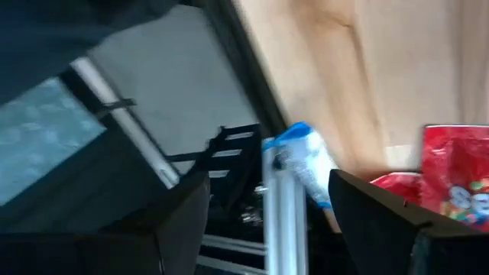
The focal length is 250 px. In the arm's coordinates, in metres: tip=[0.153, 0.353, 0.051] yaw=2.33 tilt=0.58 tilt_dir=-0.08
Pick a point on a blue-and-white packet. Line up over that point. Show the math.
Blue-and-white packet: at (306, 165)
Where the gripper would land: (305, 118)
Gap right in the picture ≈ 0.008 m
Gap up in the picture ≈ -0.028 m
Picture right, in the arm's axes = (cos(yaw), sin(yaw)) = (cos(2.33), sin(2.33)) = (-0.688, 0.725)
Picture up, in the arm's axes = (-sin(yaw), cos(yaw)) = (-0.725, -0.688)
Move = gap right × picture right + gap up × picture up = 0.008 × (-0.688, 0.725) + (-0.028) × (-0.725, -0.688) = (0.015, 0.025) m
New position = tip + move = (0.153, 0.353) + (0.015, 0.025) = (0.168, 0.378) m
Length of the move = √(0.015² + 0.025²) = 0.029 m
Lined up to begin with (within 0.02 m)? 0.029 ≥ 0.02, so no
